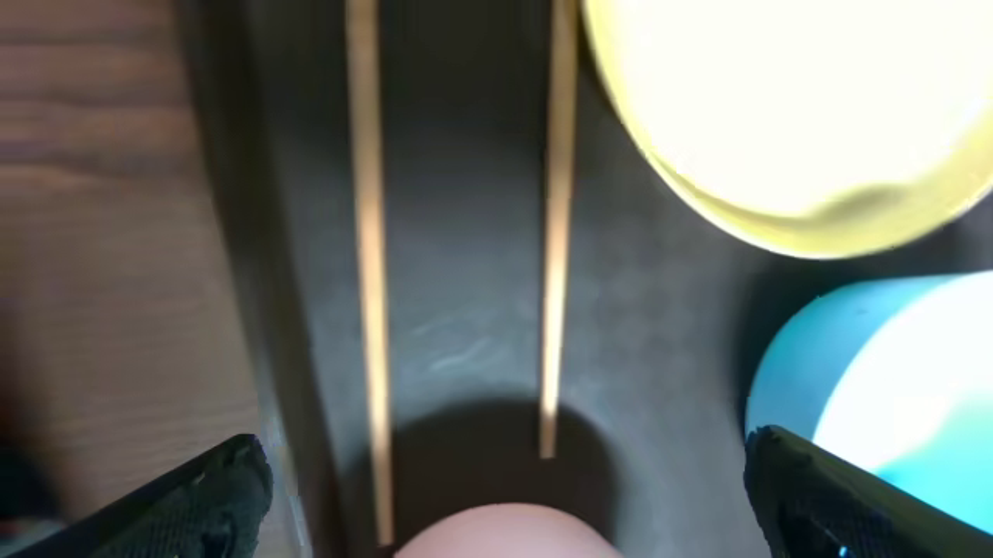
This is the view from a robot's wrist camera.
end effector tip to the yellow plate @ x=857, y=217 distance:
16.6 centimeters.
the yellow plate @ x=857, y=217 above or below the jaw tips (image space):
Above.
